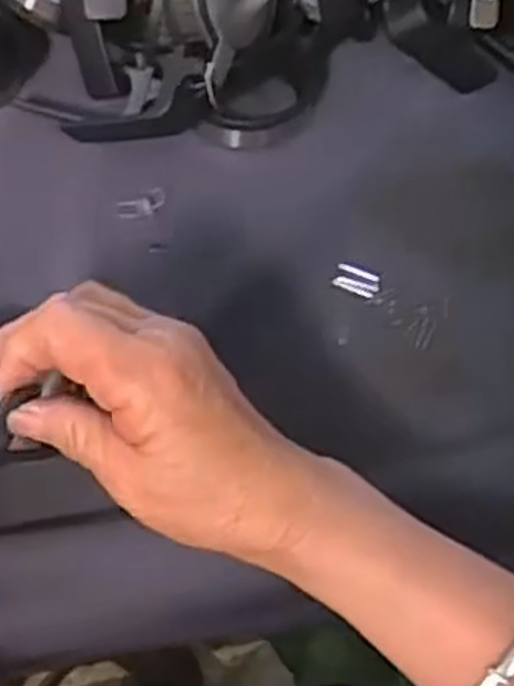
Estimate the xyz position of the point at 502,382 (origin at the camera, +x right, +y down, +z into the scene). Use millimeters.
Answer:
(111, 19, 446)

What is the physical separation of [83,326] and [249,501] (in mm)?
82

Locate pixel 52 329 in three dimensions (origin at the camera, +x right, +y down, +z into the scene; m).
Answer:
(-0.069, -0.005, 0.316)

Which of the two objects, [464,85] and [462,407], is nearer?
[462,407]

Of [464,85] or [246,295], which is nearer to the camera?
[246,295]

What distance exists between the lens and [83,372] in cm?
31.1

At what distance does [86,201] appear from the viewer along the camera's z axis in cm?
48.5

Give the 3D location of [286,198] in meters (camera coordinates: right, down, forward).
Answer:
(0.014, -0.073, 0.503)

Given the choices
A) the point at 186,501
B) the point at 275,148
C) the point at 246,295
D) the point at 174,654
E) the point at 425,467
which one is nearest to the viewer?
the point at 186,501

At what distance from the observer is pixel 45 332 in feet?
1.04

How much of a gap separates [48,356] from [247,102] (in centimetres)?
26.3

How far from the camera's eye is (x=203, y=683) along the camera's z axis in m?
0.68

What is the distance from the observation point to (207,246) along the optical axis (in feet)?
1.57

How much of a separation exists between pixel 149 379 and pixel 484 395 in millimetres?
193

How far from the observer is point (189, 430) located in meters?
0.31

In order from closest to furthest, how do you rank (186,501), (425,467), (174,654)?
(186,501), (425,467), (174,654)

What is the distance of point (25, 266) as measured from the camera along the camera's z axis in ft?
1.50

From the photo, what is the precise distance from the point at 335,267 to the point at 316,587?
19.2 cm

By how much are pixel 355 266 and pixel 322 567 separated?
0.631 ft

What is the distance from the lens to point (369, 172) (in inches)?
20.25

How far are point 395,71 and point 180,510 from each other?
1.093 feet

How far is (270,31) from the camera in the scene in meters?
0.51

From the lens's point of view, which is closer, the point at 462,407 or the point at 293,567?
the point at 293,567
